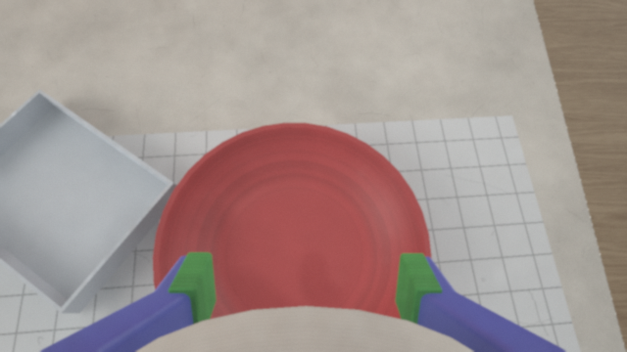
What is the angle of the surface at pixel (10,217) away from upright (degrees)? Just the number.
90
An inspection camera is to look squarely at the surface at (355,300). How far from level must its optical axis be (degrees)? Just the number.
70
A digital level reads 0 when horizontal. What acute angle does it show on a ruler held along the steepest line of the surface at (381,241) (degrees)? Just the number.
32
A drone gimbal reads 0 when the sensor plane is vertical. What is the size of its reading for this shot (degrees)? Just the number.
70
